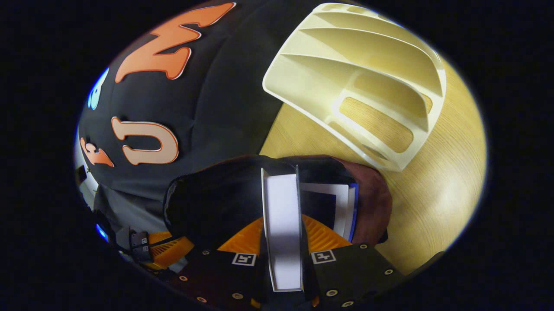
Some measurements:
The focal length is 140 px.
1. the depth at the spot at 236,71?
0.322 m
2. What's the distance to the book seen at 282,224 from the camera position?
0.116 m
3. How far away does the spot at 307,119 sit from the point where this was shot?
0.383 m
4. What's the depth to the spot at 239,86?
0.372 m
5. Find the depth of the spot at 307,233.
0.101 m
